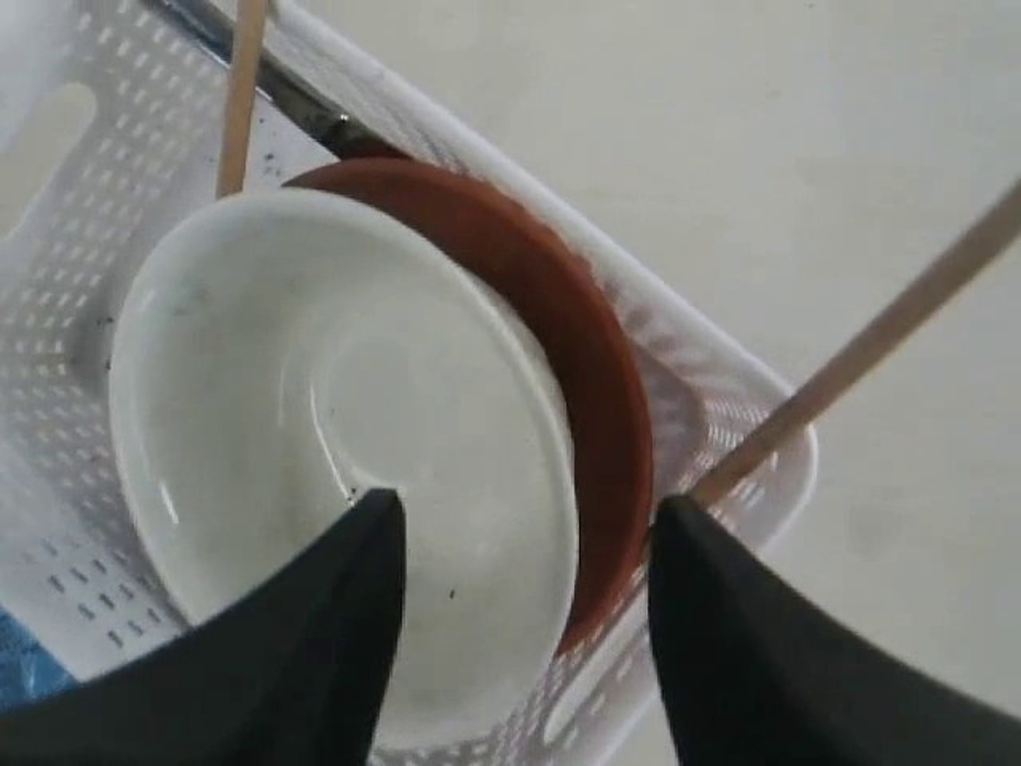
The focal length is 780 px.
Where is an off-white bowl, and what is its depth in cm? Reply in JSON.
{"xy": [321, 415], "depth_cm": 22.6}
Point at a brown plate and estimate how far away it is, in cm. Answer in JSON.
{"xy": [559, 305], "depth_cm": 19.0}
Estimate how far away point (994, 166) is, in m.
0.236
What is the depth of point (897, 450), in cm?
24.0
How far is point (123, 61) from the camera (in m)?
0.222
